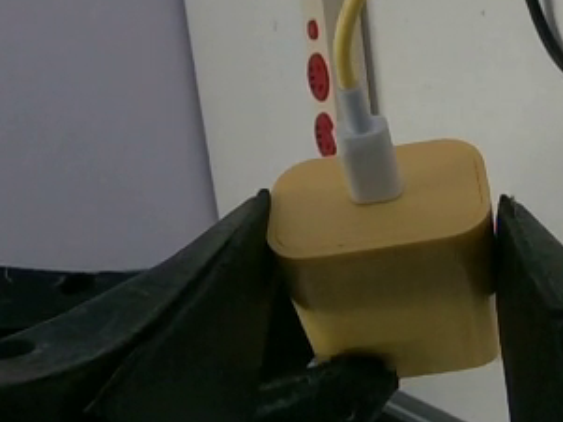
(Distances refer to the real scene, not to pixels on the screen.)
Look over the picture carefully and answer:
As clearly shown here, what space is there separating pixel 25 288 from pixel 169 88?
0.67 m

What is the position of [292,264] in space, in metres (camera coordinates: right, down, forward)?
(0.002, 0.009, 0.137)

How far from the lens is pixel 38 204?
0.81m

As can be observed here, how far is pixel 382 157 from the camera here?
0.436 feet

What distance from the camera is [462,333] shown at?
0.15m

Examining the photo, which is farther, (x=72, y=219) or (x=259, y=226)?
(x=72, y=219)

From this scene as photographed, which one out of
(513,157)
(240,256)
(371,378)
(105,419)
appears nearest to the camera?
(105,419)

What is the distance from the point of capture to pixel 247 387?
0.13m

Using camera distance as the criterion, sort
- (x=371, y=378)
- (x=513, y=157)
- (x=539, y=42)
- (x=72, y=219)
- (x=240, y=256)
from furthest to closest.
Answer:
(x=72, y=219)
(x=513, y=157)
(x=539, y=42)
(x=371, y=378)
(x=240, y=256)

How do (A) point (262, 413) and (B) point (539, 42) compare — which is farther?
(B) point (539, 42)

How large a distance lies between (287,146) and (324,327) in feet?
1.80

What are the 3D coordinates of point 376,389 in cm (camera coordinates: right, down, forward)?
(2.0, 3.6, 15.3)

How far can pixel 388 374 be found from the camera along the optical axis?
0.15 metres

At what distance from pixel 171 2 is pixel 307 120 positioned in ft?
0.99

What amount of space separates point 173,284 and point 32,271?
122mm

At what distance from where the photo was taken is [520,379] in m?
0.10

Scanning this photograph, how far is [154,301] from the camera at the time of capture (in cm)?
9.7

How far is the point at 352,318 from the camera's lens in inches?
5.72

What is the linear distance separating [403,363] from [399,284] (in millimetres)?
24

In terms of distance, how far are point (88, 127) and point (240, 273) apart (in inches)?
29.16

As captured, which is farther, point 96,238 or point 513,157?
point 96,238

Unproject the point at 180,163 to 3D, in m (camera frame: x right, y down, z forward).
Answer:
(-0.113, -0.056, 0.872)

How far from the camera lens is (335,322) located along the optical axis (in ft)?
0.48
